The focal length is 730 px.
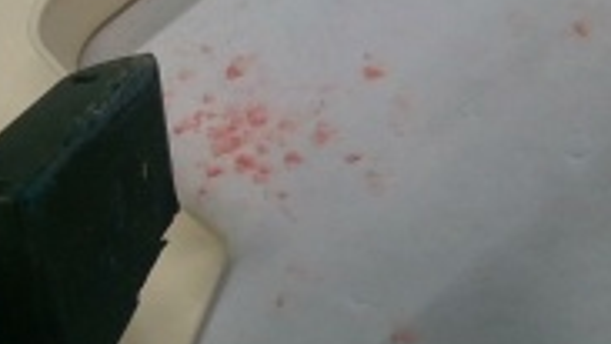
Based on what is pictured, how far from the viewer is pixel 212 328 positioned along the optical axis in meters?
0.144

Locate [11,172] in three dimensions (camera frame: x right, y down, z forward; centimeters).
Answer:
(-3.0, 0.0, 7.9)

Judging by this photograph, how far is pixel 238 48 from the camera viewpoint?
0.173 meters

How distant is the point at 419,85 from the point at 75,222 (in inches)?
3.58

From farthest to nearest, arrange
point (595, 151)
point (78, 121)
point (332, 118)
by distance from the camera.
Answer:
point (332, 118)
point (595, 151)
point (78, 121)

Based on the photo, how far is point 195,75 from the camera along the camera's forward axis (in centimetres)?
17.3

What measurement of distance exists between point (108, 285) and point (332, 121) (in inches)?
3.04

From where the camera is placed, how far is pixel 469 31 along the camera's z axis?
157mm

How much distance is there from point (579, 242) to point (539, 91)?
0.034 meters

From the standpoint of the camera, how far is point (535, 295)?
0.423ft

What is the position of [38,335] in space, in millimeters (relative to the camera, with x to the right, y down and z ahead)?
(-27, 17, 79)

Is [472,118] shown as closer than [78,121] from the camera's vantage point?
No

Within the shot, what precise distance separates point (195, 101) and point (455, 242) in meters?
0.069

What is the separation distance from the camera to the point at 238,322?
143mm

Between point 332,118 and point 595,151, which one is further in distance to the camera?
point 332,118

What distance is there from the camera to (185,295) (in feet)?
0.488

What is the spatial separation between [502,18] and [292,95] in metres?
0.050

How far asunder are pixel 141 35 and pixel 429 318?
3.97 inches

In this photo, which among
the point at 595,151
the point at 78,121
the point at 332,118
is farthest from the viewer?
the point at 332,118

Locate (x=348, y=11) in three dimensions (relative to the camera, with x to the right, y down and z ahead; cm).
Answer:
(1.1, -3.8, 16.9)

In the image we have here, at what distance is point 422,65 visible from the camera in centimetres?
15.7

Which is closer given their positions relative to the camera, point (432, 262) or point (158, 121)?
point (158, 121)

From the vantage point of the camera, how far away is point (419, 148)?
14.8cm
